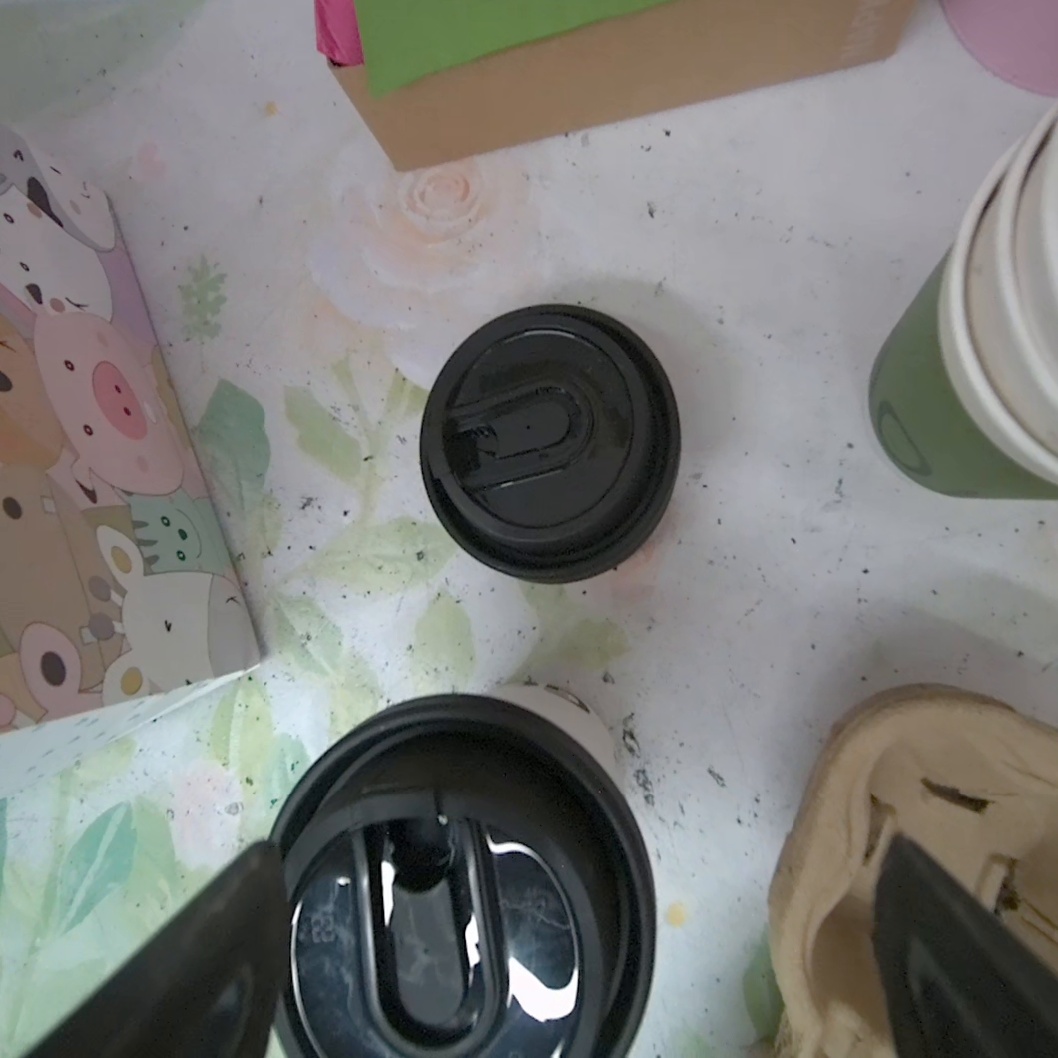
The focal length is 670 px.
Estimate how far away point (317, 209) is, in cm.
28.5
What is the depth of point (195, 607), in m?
0.241
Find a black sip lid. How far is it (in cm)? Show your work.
Position in the image: (549, 436)
Endpoints: (421, 444), (679, 444)
Apparent span = 679 - 421 = 258 px
Real span ≈ 8.2 cm
Distance = focal length · real span / apparent span = 670 · 8.2 / 258 = 21.3 cm
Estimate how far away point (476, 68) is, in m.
0.224
